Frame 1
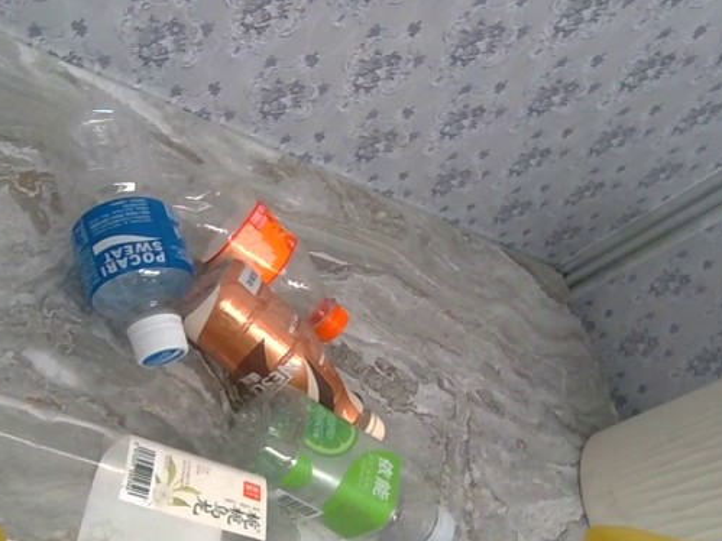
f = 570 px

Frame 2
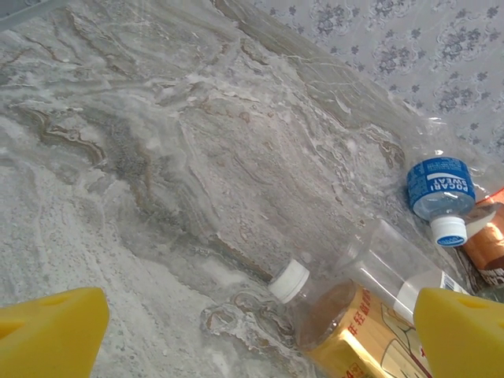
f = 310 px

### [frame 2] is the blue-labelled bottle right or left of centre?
right

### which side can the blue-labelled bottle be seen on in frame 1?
left

